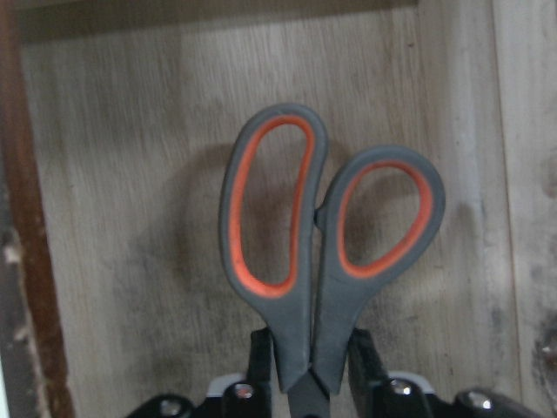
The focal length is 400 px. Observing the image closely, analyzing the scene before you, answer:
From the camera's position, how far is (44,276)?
0.312 feet

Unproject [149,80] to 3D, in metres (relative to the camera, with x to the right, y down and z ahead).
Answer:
(-0.053, -0.053, 0.164)

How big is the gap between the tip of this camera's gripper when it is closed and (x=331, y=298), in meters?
0.031

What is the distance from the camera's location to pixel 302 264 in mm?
145

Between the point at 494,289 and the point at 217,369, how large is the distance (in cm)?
11.8

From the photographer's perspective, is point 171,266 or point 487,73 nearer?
point 487,73

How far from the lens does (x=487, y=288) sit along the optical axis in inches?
5.73

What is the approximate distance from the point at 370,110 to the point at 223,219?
7.6 cm

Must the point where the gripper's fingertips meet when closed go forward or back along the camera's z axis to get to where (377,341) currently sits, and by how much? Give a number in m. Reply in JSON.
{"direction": "forward", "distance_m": 0.020}

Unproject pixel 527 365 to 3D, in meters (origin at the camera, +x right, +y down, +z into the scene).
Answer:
(0.085, 0.053, 0.137)

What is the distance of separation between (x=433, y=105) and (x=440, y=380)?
0.398ft

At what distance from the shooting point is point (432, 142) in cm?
16.9

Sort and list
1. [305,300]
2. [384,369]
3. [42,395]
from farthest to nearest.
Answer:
[305,300] > [384,369] > [42,395]

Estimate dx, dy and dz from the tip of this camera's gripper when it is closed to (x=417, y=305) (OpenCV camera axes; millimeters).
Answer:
(49, -16, 18)

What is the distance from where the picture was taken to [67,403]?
3.99 inches

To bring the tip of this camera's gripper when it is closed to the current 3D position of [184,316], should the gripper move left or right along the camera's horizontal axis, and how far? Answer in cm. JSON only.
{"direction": "left", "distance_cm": 5.4}

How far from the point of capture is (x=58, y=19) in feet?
0.529

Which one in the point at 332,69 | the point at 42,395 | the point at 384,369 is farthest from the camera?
the point at 332,69

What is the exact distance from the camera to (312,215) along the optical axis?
146mm

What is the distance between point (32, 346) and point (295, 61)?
13.3 cm

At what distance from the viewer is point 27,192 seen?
3.62 inches

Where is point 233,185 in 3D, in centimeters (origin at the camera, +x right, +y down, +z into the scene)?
(-1.7, -1.0, 15.2)

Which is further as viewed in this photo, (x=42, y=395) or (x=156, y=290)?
(x=156, y=290)

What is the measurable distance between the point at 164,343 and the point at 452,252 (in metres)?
0.130

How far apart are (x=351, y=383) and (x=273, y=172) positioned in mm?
88

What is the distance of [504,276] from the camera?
14.2cm
